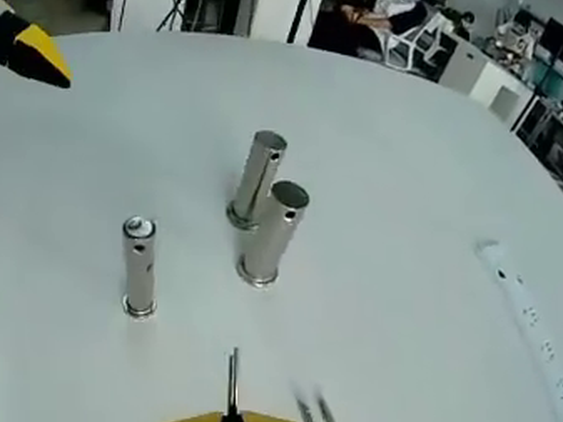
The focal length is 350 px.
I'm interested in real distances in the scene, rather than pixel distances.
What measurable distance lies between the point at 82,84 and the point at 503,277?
48.2 centimetres

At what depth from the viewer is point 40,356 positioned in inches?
5.31

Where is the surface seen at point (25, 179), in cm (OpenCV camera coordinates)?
(-18.2, -2.9, 20.8)

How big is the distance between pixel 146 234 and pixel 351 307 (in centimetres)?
14.5

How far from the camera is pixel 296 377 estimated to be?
177mm

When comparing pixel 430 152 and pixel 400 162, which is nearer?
pixel 400 162

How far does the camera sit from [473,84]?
272.5cm

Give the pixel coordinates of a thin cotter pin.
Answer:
[233,381]

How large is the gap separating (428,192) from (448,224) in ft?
0.143

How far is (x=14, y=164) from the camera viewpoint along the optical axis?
0.214 metres

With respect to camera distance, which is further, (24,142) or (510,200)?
(510,200)

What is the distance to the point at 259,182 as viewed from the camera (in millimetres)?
217

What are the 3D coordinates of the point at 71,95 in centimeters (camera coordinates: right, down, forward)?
(-20.2, -12.3, 29.6)

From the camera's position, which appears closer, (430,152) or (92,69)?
(92,69)

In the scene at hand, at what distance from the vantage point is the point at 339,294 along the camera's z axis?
22.7 centimetres

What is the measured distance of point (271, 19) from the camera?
73.02 inches

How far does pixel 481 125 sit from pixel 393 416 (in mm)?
706

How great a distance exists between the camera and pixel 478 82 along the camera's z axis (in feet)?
8.886
